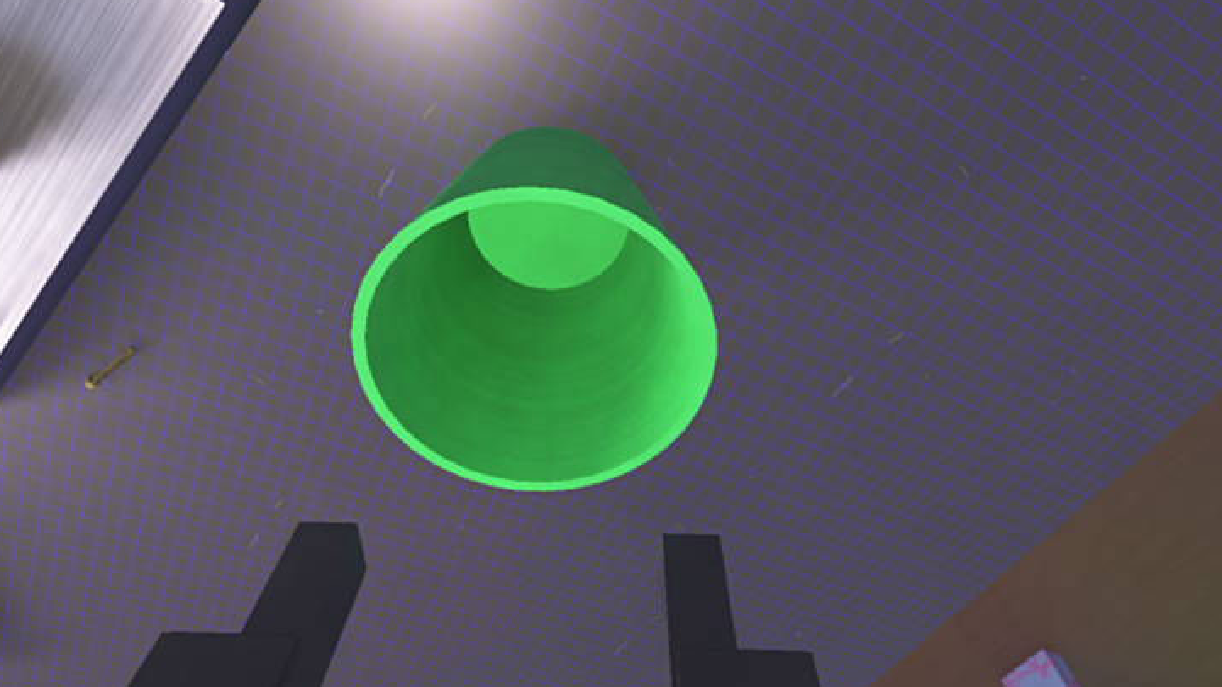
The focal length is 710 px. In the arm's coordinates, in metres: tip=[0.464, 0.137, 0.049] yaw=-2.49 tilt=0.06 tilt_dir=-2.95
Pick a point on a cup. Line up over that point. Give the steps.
Cup: pixel (536, 321)
Where the gripper would land: (544, 228)
Offset right in the image: about -0.003 m
Offset up in the image: about -0.027 m
Image right, in the arm's axes = (cos(yaw), sin(yaw)) = (cos(-2.49), sin(-2.49)) = (-0.795, -0.606)
Image up, in the arm's axes = (-sin(yaw), cos(yaw)) = (0.606, -0.795)
Move = offset right * image right + offset up * image up = -0.003 * (-0.795, -0.606) + (-0.027) * (0.606, -0.795) = (-0.014, 0.023) m
Target = tip + move = (0.464, 0.137) + (-0.014, 0.023) = (0.450, 0.160) m
Length of the move = sqrt((-0.014)^2 + 0.023^2) = 0.027 m
Already lined up (within 0.02 m)? 0.027 >= 0.02, so no
